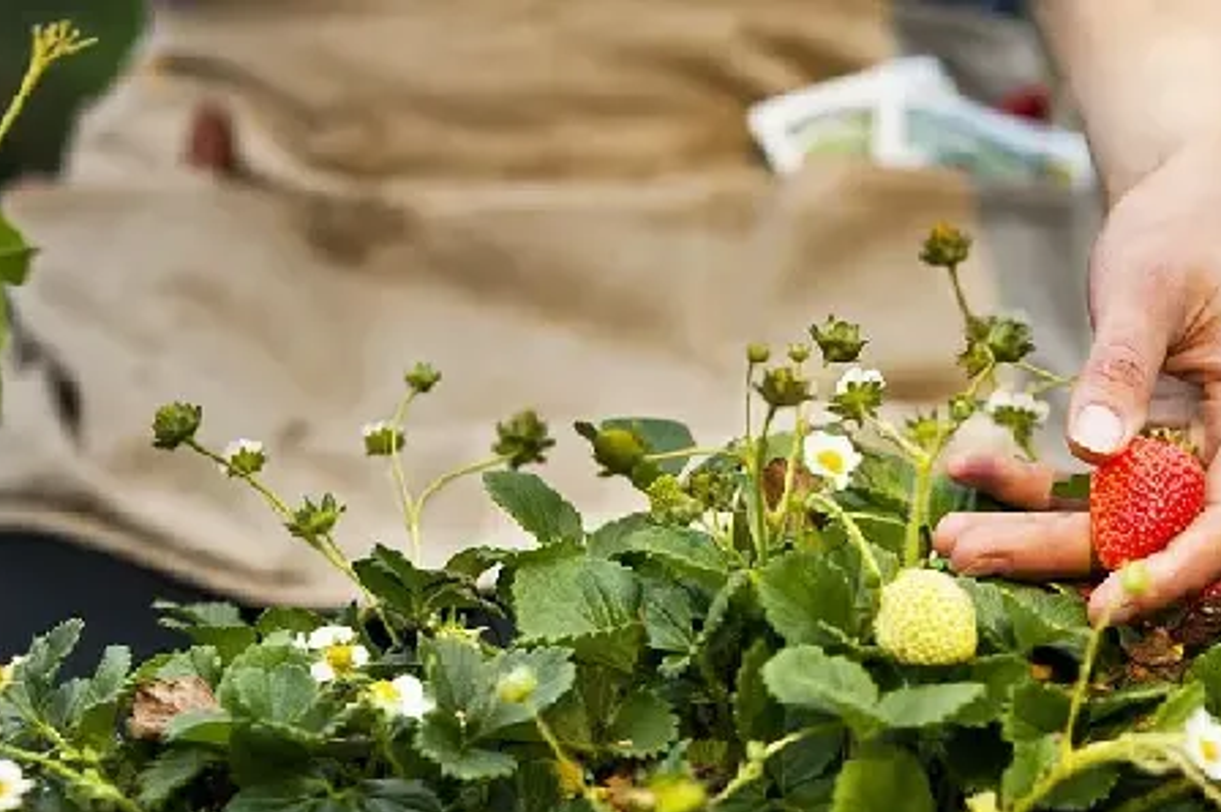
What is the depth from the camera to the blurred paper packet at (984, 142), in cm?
251.4
